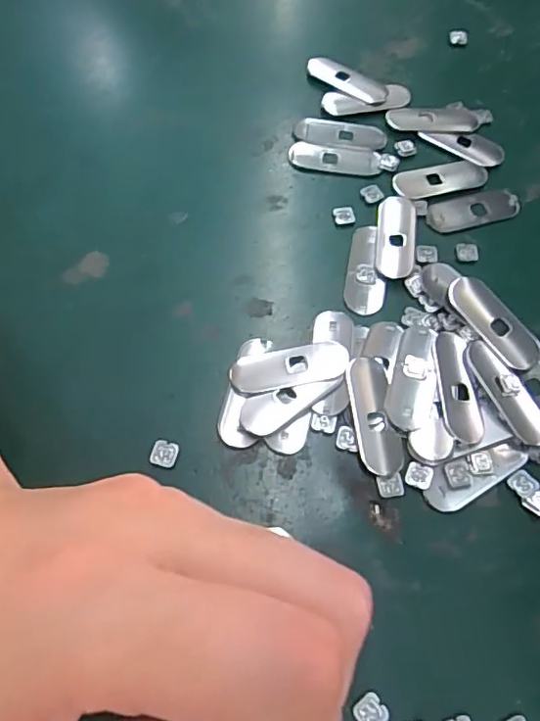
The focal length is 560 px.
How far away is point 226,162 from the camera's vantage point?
295 millimetres

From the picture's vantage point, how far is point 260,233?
0.279 meters

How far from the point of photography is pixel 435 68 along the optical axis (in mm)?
330

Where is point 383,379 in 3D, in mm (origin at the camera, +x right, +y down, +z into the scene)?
(50, 8, 244)

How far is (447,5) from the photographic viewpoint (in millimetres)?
356

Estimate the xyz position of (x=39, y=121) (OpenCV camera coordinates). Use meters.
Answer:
(-0.126, -0.131, 0.307)

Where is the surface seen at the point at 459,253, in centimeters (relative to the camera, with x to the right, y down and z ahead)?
(9.4, -5.3, 27.7)

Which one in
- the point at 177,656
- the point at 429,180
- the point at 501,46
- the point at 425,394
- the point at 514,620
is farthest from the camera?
the point at 501,46

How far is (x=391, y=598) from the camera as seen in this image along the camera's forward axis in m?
0.212

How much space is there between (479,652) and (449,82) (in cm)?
29.4

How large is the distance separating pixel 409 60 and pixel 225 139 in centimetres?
12.8

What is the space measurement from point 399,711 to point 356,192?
0.754ft

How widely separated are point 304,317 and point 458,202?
0.107 metres

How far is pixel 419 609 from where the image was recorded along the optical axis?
210mm

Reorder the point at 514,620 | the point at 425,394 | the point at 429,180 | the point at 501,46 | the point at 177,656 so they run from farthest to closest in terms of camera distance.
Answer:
1. the point at 501,46
2. the point at 429,180
3. the point at 425,394
4. the point at 514,620
5. the point at 177,656

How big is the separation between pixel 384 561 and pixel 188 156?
220 millimetres

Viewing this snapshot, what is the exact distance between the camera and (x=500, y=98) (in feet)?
1.059

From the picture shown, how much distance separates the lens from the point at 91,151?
0.297m

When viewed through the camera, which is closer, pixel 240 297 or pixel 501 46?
pixel 240 297

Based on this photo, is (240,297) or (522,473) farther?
(240,297)

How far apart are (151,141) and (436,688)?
0.283 metres

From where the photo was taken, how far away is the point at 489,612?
0.211 metres

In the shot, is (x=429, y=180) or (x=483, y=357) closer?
(x=483, y=357)
